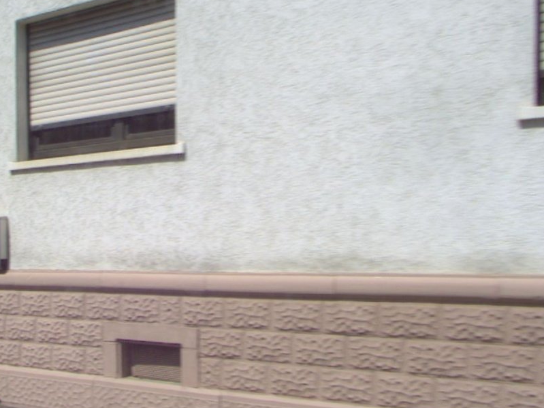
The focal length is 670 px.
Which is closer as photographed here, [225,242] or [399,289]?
[399,289]

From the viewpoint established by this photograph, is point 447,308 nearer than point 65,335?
Yes

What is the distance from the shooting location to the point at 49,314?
5.75 m

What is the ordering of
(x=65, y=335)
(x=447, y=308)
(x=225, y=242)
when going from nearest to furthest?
1. (x=447, y=308)
2. (x=225, y=242)
3. (x=65, y=335)

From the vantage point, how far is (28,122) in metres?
6.15

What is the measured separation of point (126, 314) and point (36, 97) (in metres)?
2.25

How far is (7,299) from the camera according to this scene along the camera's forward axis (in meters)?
5.93

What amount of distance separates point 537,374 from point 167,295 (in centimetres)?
260

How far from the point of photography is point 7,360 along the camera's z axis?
232 inches

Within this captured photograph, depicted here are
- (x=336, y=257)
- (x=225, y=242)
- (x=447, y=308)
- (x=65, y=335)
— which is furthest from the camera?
(x=65, y=335)

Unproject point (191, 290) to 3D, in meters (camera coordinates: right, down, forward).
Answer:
(-0.63, 0.64, 5.17)

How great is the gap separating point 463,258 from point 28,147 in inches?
155

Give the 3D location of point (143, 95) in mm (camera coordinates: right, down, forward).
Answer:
(-1108, -896, 5703)

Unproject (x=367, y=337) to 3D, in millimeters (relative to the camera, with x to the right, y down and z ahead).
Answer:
(630, 879, 4705)

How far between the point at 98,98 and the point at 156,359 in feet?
7.44

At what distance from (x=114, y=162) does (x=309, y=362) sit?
2289mm

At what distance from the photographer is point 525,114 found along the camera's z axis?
4449 mm

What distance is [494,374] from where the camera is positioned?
14.3 ft

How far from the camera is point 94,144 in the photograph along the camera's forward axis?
19.2ft

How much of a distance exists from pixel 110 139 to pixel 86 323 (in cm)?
158

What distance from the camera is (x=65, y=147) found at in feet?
19.8

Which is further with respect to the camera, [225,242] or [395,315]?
[225,242]

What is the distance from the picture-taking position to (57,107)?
605cm
